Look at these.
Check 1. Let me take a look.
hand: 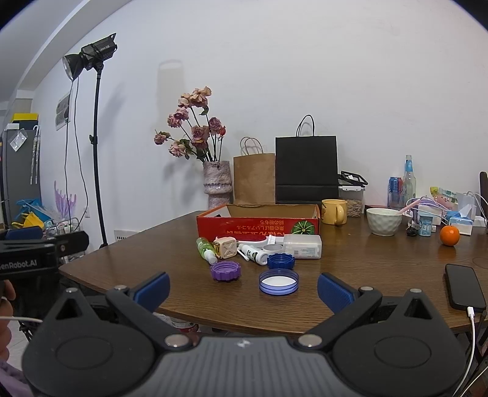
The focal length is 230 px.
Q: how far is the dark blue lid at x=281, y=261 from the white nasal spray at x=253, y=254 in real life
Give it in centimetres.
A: 6.1 cm
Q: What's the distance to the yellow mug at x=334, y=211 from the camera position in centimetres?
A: 73.1 cm
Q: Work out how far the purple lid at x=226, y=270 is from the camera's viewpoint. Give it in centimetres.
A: 39.9 cm
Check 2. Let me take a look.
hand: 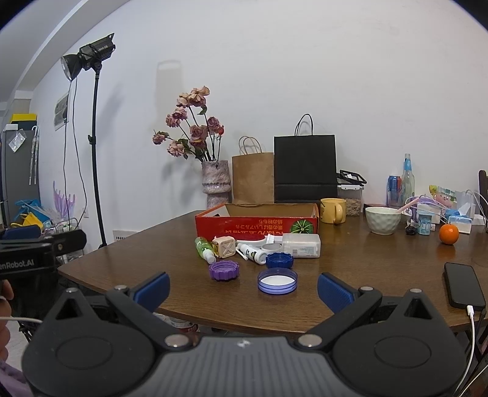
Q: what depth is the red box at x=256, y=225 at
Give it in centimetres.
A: 57.9 cm
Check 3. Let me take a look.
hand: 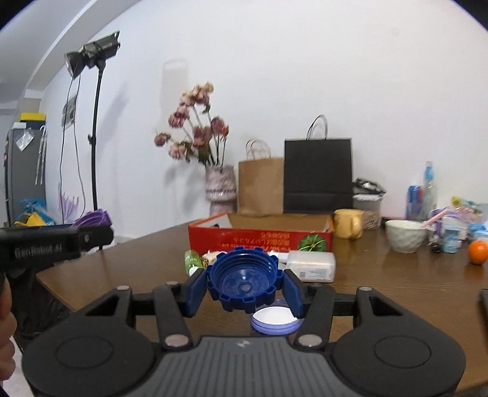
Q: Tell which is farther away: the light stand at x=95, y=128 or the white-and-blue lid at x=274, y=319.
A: the light stand
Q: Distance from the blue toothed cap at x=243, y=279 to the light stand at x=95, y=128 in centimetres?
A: 116.2 cm
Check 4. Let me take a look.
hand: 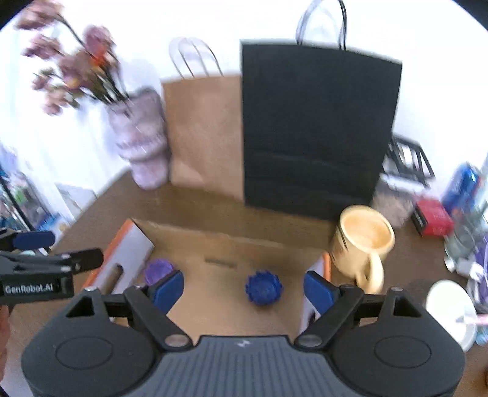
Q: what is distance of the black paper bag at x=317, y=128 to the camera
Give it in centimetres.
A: 32.9 cm
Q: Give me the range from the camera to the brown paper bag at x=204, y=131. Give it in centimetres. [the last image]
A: 44.4 cm
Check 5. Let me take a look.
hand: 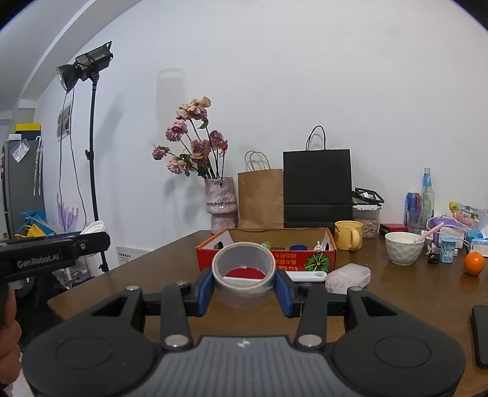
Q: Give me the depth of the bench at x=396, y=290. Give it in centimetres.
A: 37.6 cm
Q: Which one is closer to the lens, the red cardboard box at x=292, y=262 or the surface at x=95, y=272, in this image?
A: the red cardboard box at x=292, y=262
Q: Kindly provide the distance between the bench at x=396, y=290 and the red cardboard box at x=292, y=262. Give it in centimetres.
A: 24.0 cm
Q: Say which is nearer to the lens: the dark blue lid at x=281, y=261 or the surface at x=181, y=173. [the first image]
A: the dark blue lid at x=281, y=261
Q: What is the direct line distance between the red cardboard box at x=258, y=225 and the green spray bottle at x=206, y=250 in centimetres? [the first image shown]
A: 15.5 cm
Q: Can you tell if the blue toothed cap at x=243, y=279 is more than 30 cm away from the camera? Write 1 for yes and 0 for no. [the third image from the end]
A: 0
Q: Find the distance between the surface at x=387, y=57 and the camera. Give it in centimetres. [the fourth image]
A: 27.3 cm
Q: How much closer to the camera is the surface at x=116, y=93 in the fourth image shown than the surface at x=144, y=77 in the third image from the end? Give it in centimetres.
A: 74.0 cm
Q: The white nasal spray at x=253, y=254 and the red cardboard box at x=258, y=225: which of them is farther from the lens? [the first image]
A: the red cardboard box
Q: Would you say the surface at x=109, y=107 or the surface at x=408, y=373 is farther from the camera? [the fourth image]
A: the surface at x=109, y=107
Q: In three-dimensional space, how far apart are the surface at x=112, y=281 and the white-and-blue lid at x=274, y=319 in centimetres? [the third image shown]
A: 31.6 cm
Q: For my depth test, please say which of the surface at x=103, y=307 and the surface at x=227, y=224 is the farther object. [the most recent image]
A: the surface at x=227, y=224
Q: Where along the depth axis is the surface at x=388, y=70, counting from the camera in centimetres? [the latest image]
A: 65.8 cm
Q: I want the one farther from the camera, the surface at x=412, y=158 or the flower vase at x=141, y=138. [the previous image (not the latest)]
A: the flower vase at x=141, y=138
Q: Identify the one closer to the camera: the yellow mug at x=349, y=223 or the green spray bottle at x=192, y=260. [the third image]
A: the green spray bottle
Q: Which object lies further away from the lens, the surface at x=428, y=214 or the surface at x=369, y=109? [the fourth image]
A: the surface at x=428, y=214
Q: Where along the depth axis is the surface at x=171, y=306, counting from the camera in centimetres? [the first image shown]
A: 31.6 cm
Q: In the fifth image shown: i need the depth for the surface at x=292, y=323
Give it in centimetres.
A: 33.6 cm
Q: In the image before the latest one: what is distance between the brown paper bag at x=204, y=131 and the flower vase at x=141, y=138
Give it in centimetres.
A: 15.0 cm
